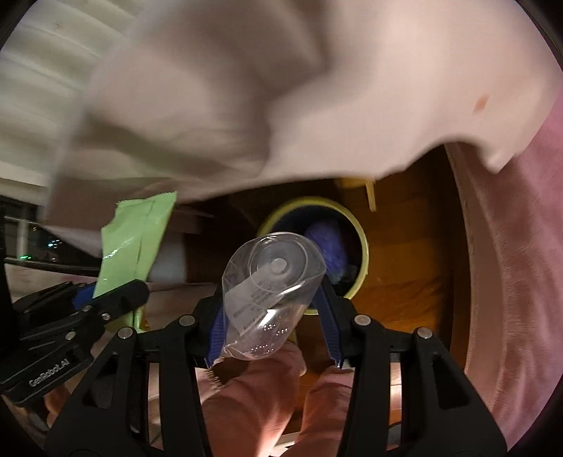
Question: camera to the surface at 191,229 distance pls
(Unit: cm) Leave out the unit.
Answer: 73.6

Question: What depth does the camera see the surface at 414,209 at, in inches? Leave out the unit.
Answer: 20.6

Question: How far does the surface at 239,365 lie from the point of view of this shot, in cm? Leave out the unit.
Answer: 70.0

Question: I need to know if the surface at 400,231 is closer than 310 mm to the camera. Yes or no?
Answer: No.

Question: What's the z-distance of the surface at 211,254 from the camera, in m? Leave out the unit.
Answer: 0.786

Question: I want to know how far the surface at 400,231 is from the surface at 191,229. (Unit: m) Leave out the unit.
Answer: 0.681

